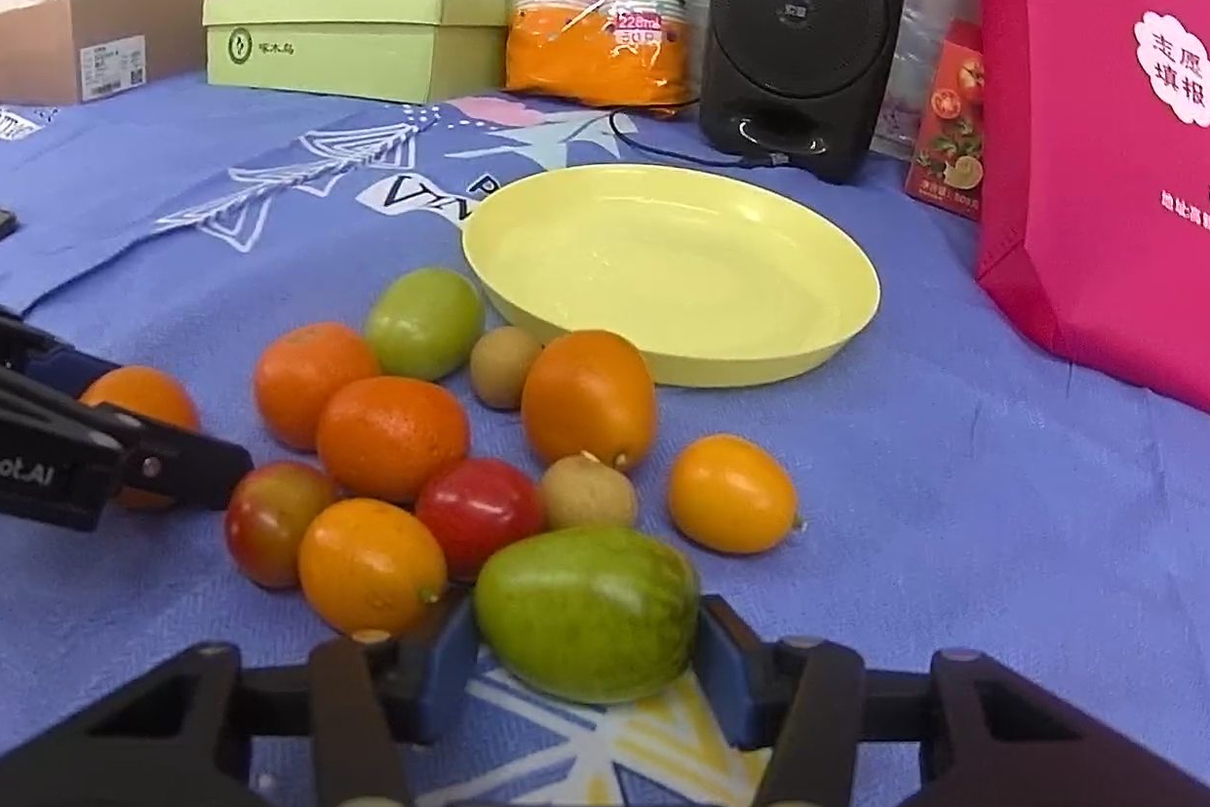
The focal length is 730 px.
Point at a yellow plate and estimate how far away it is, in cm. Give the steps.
Location: (732, 288)
Endpoints: (463, 239), (875, 311)
Size in pixels = sqrt((875 - 463)**2 + (311 - 239)**2) = 418 px
True size ~ 17.5 cm
Distance = focal length * true size / size in pixels = 730 * 17.5 / 418 = 30.6 cm
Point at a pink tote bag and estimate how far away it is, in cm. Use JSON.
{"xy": [1112, 221], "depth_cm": 27.4}
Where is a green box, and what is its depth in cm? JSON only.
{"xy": [413, 46], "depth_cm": 47.3}
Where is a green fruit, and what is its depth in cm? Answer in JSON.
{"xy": [592, 614], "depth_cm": 11.9}
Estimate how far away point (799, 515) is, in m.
0.189
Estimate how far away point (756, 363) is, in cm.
24.1
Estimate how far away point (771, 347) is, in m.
0.274
